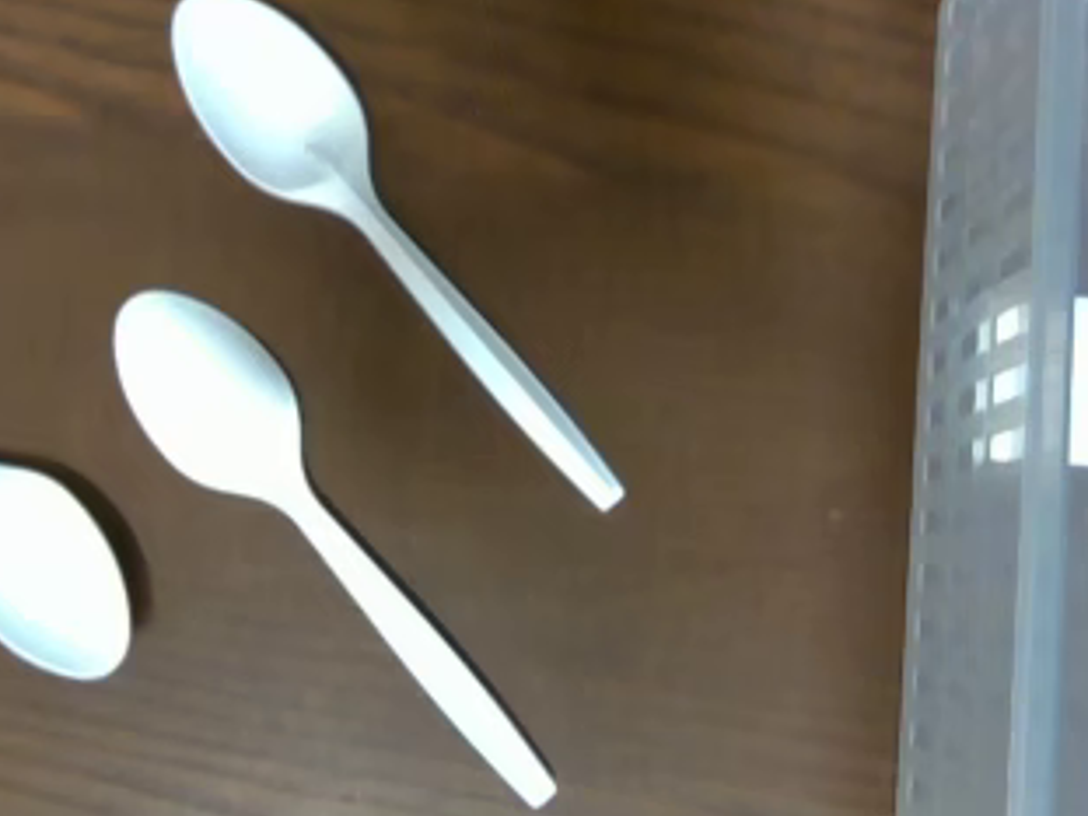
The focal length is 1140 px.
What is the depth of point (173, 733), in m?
0.292
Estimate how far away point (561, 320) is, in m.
0.301
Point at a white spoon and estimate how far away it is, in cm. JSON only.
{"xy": [204, 379], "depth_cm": 29.5}
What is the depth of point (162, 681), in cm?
29.3
